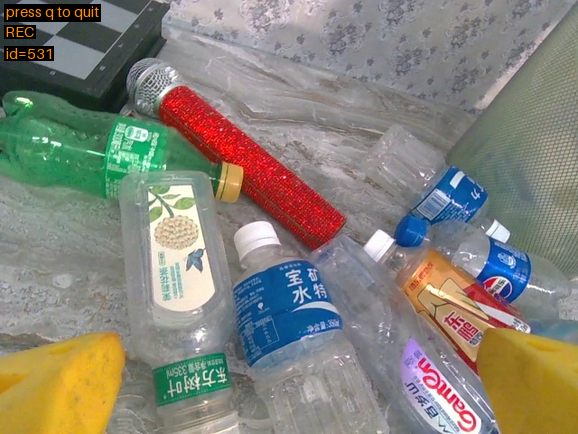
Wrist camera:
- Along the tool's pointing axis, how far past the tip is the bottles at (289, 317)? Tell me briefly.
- That'd be 8.7 centimeters.
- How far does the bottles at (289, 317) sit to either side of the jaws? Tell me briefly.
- For the bottles at (289, 317): 0.5 centimeters to the left.
